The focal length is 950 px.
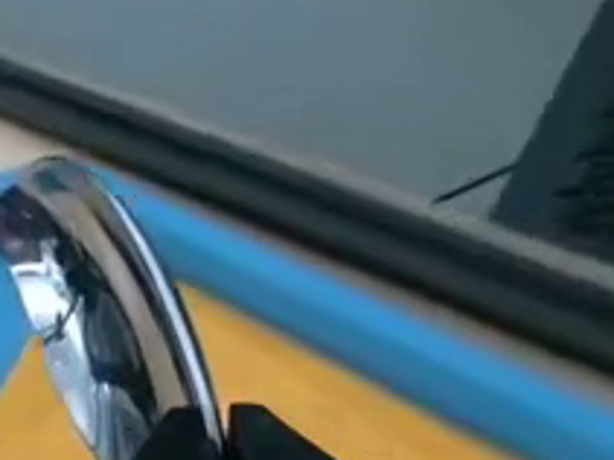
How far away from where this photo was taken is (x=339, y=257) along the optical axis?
299 millimetres

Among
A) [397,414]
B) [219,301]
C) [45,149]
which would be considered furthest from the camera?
[45,149]

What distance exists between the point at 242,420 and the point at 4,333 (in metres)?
0.24

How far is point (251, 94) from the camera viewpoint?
139.4 cm

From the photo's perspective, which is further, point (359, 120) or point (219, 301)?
point (359, 120)

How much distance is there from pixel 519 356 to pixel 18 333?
0.16m

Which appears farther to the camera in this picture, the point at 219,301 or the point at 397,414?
the point at 219,301

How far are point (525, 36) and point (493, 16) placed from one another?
0.06m

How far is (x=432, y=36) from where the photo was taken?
1.38 metres

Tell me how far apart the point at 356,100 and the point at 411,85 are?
0.07 meters

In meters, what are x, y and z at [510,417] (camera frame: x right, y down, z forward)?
(0.052, 0.050, 0.260)

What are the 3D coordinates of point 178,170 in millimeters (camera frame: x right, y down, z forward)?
(-44, -20, 319)

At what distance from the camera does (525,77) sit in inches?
51.88

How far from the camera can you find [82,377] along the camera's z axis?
0.397 ft

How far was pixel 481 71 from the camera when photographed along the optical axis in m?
1.34

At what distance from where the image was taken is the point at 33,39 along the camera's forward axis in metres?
1.55

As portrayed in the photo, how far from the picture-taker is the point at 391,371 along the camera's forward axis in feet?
0.90

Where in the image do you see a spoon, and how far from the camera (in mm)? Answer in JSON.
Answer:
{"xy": [88, 321], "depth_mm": 121}
